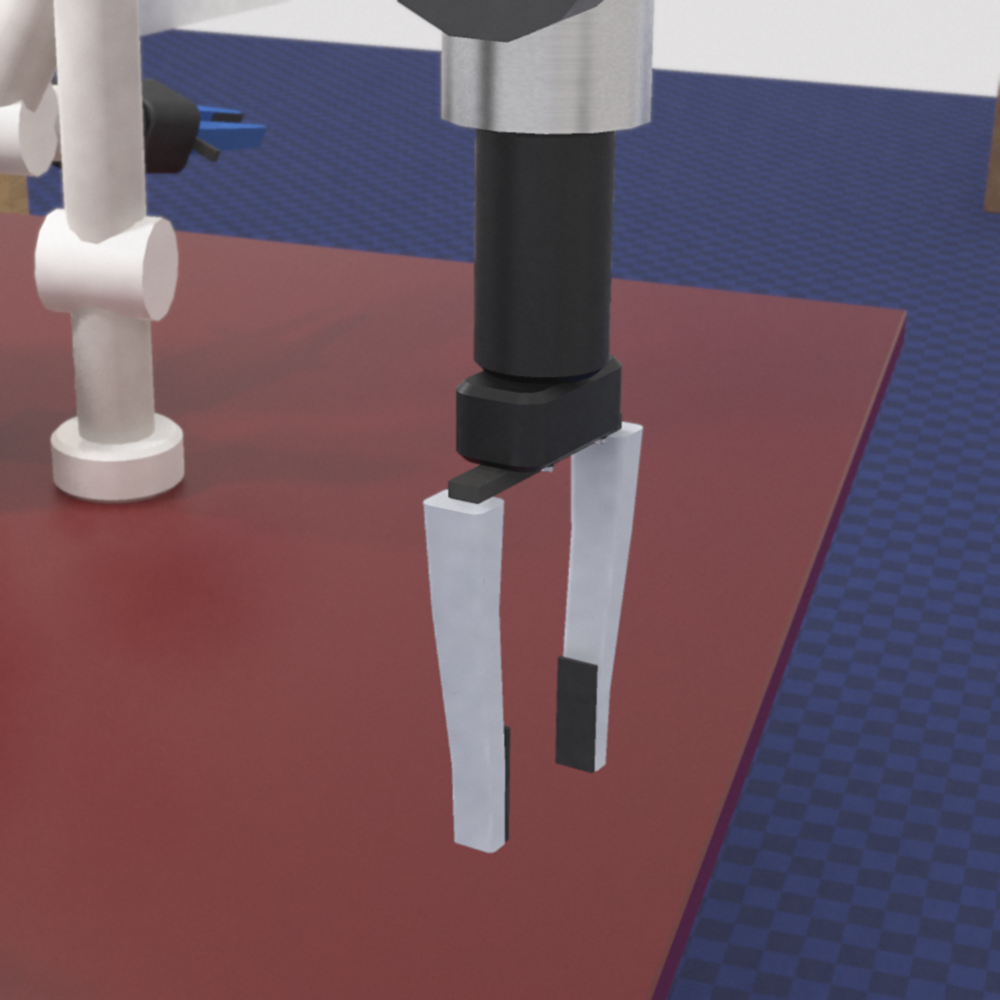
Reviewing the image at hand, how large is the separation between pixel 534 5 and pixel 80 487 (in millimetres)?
829

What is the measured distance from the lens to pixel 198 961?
902 millimetres

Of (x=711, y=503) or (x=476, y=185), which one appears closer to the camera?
(x=476, y=185)

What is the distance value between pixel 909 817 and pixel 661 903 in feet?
4.265

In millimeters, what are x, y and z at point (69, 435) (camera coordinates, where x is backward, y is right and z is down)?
(-1360, -280, -42)

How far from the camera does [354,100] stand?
204.62 inches

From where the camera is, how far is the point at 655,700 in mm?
1124

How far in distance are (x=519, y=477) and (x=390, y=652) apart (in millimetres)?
536

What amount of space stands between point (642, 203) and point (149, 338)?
3.124 meters

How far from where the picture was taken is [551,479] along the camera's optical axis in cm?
140.1

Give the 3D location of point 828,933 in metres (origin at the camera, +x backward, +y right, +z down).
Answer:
(-1.997, 0.313, 0.414)

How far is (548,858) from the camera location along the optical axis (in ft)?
3.220

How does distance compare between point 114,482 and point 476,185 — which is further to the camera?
point 114,482

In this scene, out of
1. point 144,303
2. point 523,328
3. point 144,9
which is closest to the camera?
point 523,328

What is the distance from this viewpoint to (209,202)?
169.67 inches

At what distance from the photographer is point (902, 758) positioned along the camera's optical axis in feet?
7.555

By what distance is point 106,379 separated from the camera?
4.362 ft

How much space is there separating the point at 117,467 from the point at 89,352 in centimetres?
7.5

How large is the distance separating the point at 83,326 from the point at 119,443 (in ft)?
0.263

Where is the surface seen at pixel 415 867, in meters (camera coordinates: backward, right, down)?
(-0.972, -0.039, 0.171)

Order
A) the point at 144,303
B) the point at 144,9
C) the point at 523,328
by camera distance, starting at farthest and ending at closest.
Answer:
the point at 144,9, the point at 144,303, the point at 523,328

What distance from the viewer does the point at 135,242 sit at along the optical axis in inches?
50.82

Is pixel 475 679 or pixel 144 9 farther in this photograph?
pixel 144 9
